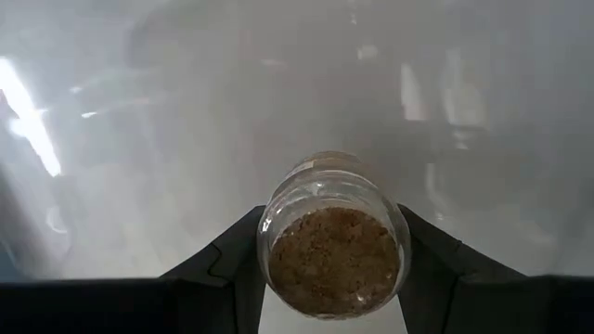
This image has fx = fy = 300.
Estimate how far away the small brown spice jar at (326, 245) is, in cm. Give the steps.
Physical size ≈ 3.8 cm
Edge pixels: (272, 288), (386, 199)
Size in the image = √((386 - 272)² + (288 - 199)²) = 145 px
Distance = focal length × physical size / size in the image = 300 × 3.8 / 145 = 7.9 cm
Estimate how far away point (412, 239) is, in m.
0.079
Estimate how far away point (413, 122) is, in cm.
13.0
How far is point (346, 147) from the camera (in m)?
0.138
